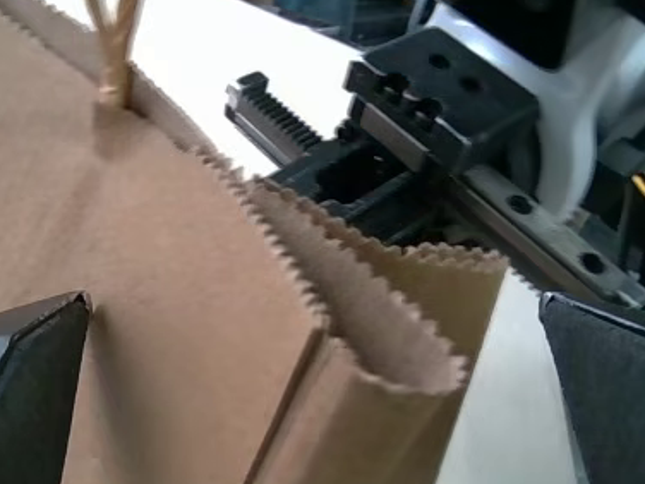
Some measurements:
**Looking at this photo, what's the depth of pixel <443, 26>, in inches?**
approx. 6.7 inches

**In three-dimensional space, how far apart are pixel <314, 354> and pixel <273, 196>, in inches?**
approx. 1.2 inches

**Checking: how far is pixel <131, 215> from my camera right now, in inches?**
approx. 4.1 inches

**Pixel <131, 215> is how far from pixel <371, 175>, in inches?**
approx. 2.9 inches

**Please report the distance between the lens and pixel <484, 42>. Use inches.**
approx. 6.5 inches

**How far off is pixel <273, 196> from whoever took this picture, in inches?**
approx. 3.9 inches

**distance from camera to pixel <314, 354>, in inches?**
approx. 3.1 inches

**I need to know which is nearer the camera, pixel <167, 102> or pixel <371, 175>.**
pixel <167, 102>

